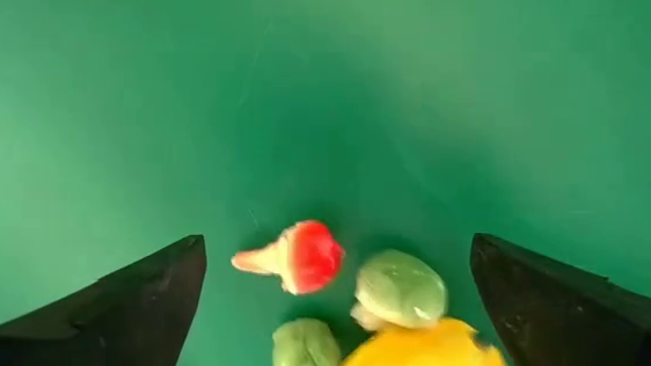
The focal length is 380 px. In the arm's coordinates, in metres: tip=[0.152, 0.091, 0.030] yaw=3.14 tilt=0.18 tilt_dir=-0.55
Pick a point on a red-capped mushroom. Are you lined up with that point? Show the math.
Red-capped mushroom: at (292, 256)
Spot straight below the gripper: (349, 214)
Gap right in the image ≈ -0.018 m
Gap up in the image ≈ -0.010 m
Image right, in the arm's axes = (cos(yaw), sin(yaw)) = (cos(3.14), sin(3.14)) = (-1.000, 0.002)
Image up, in the arm's axes = (-sin(yaw), cos(yaw)) = (-0.002, -1.000)
Move = gap right · image right + gap up · image up = -0.018 · (-1.000, 0.002) + (-0.010) · (-0.002, -1.000) = (0.018, 0.010) m
Goal = tip + move = (0.152, 0.091) + (0.018, 0.010) = (0.170, 0.101) m
Distance to move = √(0.018² + 0.010²) = 0.021 m
Lined up (within 0.02 m)? 0.021 ≥ 0.02, so no
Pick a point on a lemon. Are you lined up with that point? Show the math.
Lemon: at (425, 360)
Spot straight below the gripper: (349, 214)
Gap right in the image ≈ 0.024 m
Gap up in the image ≈ -0.029 m
Image right, in the arm's axes = (cos(yaw), sin(yaw)) = (cos(3.14), sin(3.14)) = (-1.000, 0.002)
Image up, in the arm's axes = (-sin(yaw), cos(yaw)) = (-0.002, -1.000)
Move = gap right · image right + gap up · image up = 0.024 · (-1.000, 0.002) + (-0.029) · (-0.002, -1.000) = (-0.024, 0.029) m
Goal = tip + move = (0.152, 0.091) + (-0.024, 0.029) = (0.128, 0.120) m
Distance to move = √((-0.024)² + 0.029²) = 0.038 m
Lined up (within 0.02 m)? 0.038 ≥ 0.02, so no
